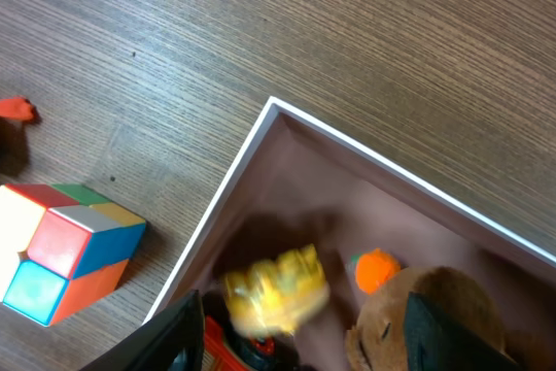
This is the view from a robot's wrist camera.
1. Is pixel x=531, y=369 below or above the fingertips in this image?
Below.
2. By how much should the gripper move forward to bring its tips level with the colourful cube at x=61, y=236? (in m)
0.055 meters.
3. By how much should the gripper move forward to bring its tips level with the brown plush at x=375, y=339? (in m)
0.028 meters.
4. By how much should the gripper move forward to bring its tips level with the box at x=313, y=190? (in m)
0.104 meters.
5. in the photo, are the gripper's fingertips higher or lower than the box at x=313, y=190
Lower.
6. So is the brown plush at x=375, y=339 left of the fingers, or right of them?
Right.
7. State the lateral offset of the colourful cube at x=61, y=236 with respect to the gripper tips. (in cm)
Left by 11.2 centimeters.
